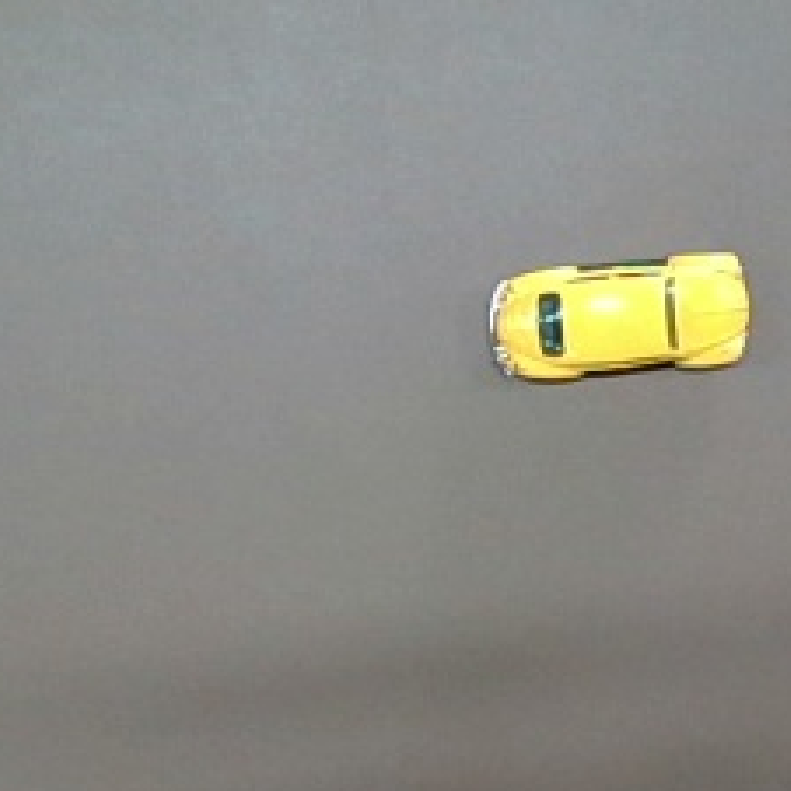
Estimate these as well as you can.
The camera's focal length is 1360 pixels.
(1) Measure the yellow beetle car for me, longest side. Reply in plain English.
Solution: I make the yellow beetle car about 108 mm.
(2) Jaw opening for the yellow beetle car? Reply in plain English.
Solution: I'd put it at 45 mm.
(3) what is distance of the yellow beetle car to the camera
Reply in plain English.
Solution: About 559 mm from the camera.
